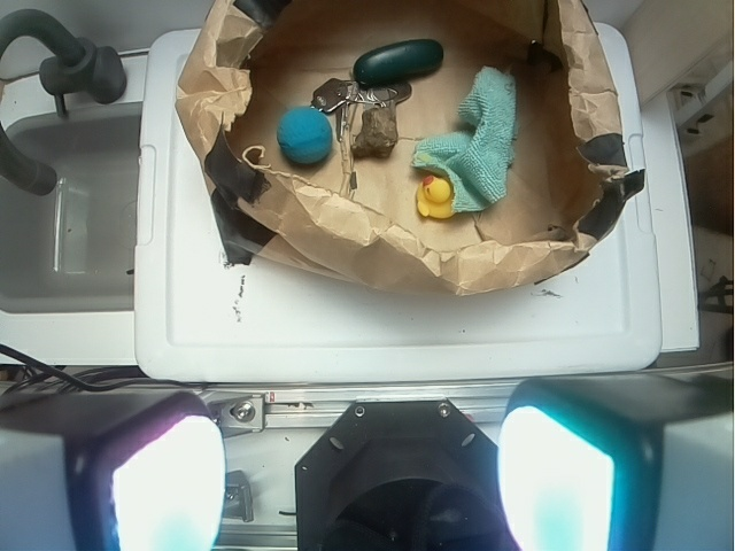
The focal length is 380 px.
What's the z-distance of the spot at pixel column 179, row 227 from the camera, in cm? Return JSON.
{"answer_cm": 28.5}
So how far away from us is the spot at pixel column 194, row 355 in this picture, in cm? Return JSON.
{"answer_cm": 27.6}
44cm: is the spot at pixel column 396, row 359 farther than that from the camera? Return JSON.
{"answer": false}
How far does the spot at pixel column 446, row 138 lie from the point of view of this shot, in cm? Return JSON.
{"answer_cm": 29.1}
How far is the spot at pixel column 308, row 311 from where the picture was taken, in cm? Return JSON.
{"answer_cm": 27.8}
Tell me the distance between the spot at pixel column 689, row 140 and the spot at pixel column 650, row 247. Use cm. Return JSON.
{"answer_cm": 11.4}
